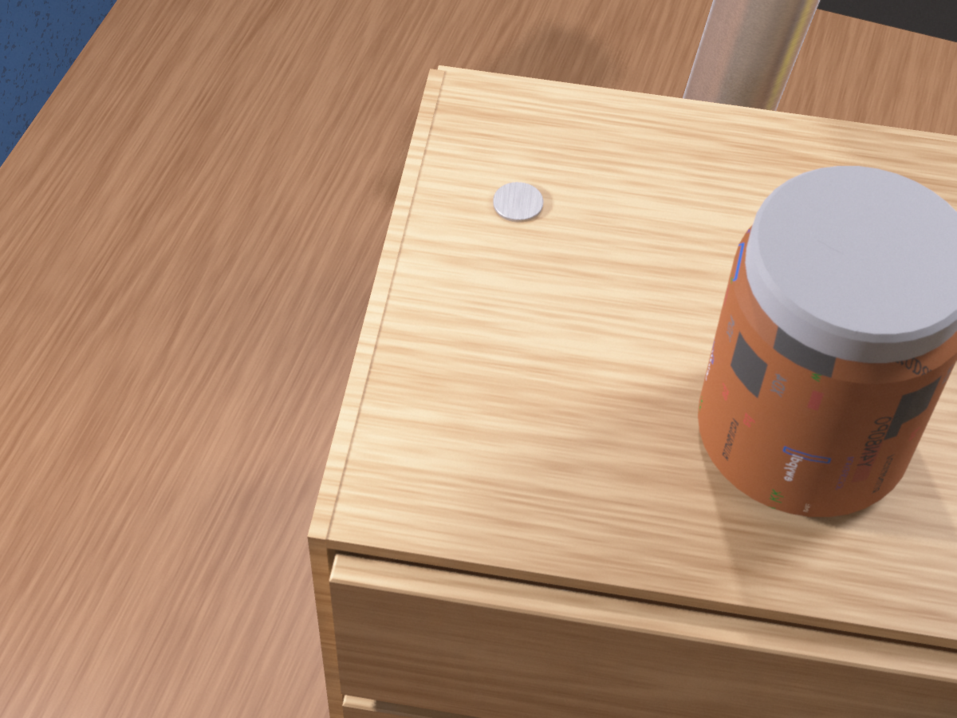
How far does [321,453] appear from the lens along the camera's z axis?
1.013m

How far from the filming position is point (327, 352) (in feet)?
3.475

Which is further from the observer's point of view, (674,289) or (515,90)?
(515,90)

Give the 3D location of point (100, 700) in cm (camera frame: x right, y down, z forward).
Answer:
(-21.6, 19.5, 91.2)

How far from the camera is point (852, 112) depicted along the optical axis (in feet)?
3.942

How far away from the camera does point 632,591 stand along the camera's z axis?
1.903 feet

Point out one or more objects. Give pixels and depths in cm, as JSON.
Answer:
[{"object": "jar", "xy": [832, 341], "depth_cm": 51.2}]

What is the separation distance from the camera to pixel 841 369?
0.520 m

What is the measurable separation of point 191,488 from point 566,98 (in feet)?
1.321

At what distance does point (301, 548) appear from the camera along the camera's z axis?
3.190ft

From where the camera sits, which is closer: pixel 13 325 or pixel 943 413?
pixel 943 413

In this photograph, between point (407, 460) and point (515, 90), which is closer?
point (407, 460)

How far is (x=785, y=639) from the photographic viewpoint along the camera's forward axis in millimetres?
577

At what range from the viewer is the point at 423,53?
4.027 feet

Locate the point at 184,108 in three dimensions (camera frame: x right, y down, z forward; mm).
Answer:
(-219, -187, 1187)

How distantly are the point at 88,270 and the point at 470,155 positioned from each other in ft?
1.559

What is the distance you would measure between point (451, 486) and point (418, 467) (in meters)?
0.015

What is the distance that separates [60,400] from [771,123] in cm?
52.8
